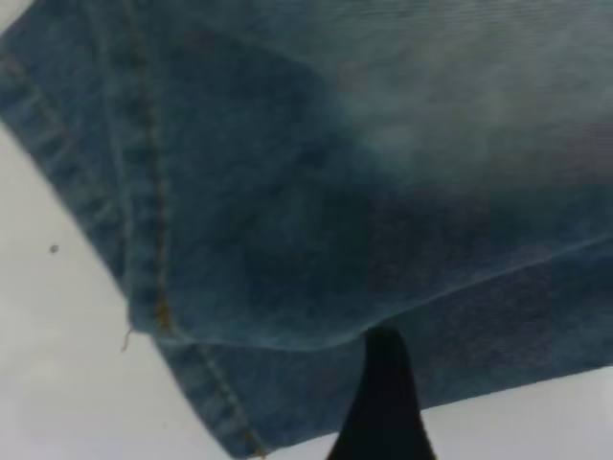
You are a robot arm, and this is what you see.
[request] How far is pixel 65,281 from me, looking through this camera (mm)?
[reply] 231 mm.
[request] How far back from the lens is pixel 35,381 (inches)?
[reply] 9.5 in.
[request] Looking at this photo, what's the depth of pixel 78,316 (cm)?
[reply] 23.3 cm.
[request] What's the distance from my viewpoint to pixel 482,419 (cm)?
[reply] 21.6 cm.
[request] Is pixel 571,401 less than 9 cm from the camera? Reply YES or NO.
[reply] NO.
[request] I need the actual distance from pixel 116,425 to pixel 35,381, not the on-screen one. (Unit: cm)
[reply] 3.7 cm.
